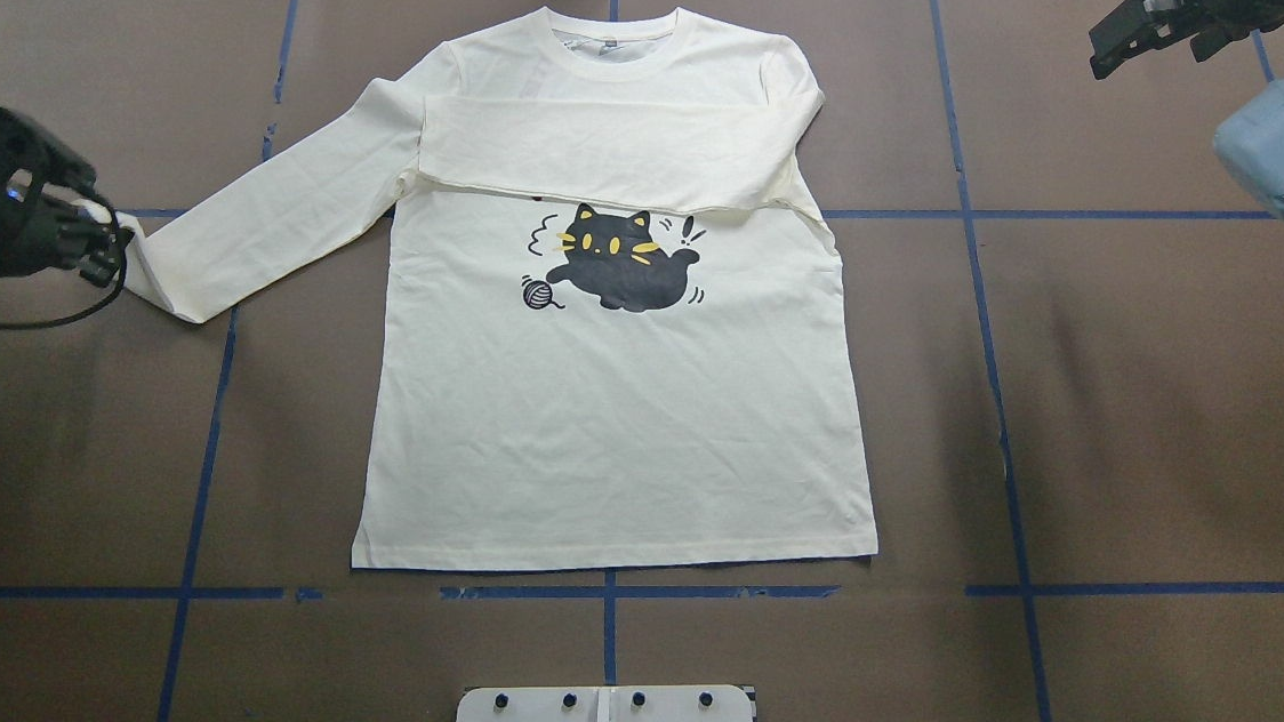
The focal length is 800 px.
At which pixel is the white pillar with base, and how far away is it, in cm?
(607, 703), 69.9 cm
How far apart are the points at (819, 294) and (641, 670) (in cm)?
41.7
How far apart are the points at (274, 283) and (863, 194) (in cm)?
65.5
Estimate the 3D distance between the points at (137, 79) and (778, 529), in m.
0.90
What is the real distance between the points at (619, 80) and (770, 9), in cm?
21.6
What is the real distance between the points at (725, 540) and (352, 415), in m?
0.40
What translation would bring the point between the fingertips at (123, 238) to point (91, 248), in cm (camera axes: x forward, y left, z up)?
-8.8, -2.8, -1.7
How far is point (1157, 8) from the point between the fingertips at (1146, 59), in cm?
11.6
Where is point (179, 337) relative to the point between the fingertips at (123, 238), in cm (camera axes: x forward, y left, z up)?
5.7, -2.3, -10.0
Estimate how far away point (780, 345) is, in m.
0.84
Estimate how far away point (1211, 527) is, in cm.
78.8
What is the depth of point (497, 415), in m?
0.81
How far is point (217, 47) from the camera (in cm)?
97.5
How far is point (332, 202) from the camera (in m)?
0.90
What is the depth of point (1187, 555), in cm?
77.8
